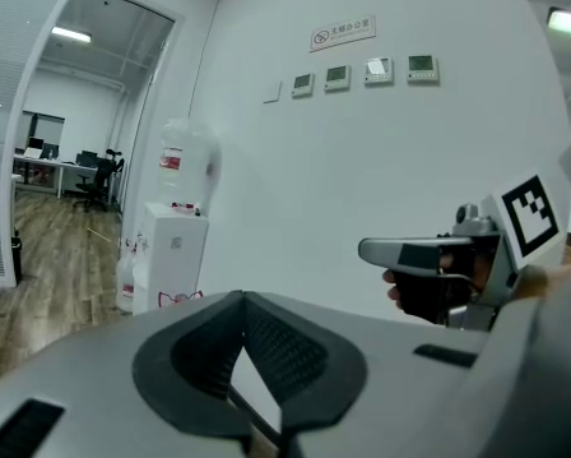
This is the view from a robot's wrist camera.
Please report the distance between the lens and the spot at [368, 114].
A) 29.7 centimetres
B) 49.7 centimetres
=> B) 49.7 centimetres
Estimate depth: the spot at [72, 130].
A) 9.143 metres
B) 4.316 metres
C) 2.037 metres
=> C) 2.037 metres
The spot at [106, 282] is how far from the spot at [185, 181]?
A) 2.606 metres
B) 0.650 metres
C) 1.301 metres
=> C) 1.301 metres
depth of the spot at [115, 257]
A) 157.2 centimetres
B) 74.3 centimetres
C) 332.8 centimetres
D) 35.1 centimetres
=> A) 157.2 centimetres
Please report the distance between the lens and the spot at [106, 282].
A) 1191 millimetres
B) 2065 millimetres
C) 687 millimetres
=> A) 1191 millimetres
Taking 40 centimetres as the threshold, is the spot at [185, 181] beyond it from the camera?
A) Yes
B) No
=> A) Yes
